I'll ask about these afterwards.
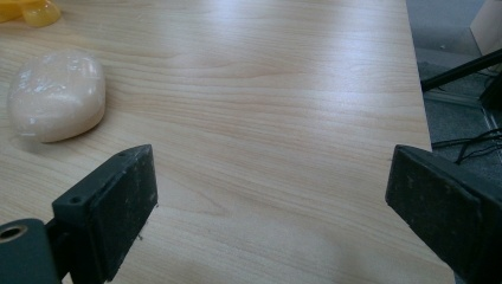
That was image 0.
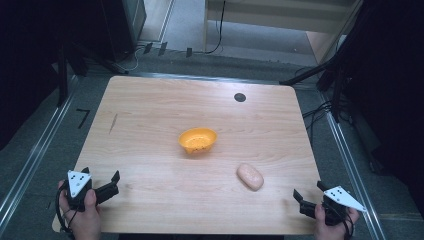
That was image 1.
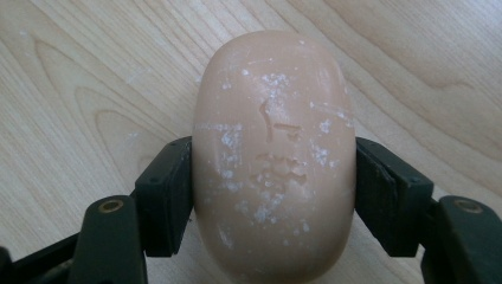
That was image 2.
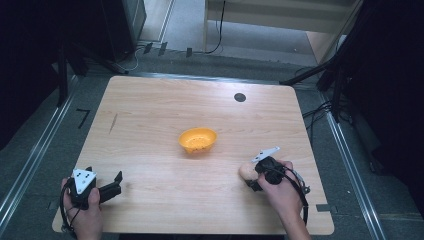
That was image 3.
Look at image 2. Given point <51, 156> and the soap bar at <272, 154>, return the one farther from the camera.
point <51, 156>
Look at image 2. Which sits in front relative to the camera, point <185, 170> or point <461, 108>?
point <185, 170>
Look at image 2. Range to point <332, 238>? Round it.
0.08 m
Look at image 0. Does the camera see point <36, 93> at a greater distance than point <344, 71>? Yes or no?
no
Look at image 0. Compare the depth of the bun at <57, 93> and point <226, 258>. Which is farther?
the bun at <57, 93>
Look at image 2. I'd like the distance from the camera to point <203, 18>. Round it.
0.12 m
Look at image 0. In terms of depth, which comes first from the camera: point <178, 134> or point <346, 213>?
point <346, 213>
